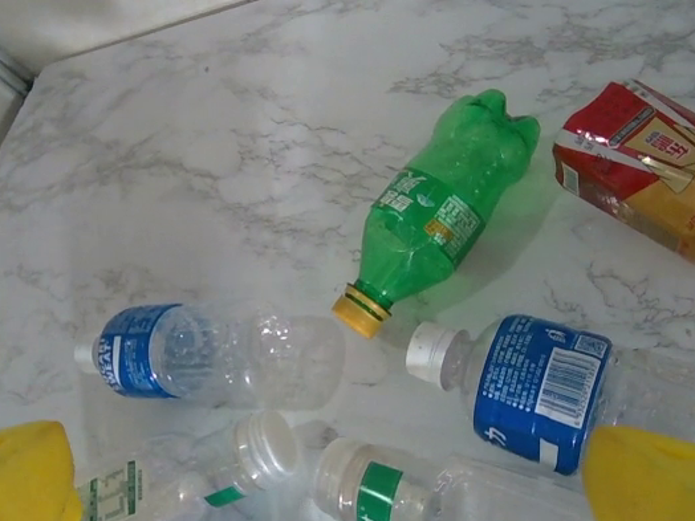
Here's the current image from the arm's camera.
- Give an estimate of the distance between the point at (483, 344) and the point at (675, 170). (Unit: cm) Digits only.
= 12
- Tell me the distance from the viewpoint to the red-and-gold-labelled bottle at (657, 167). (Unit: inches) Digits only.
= 10
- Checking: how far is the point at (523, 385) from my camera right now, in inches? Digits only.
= 9
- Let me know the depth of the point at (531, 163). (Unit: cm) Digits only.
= 34
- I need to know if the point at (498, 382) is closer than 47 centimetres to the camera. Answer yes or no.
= yes
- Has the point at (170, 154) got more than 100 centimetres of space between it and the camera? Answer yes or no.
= no
